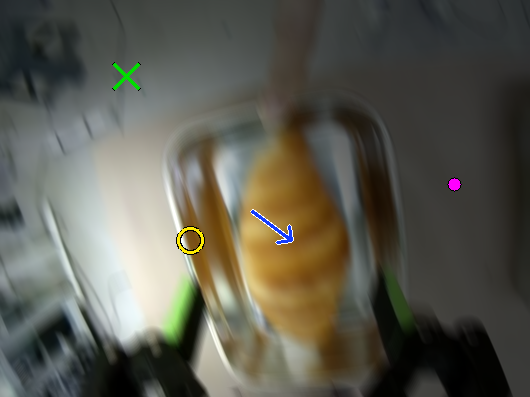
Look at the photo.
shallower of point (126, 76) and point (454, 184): Point (454, 184)
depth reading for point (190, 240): 18.3 cm
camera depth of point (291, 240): 16.3 cm
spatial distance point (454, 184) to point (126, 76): 134.0 cm
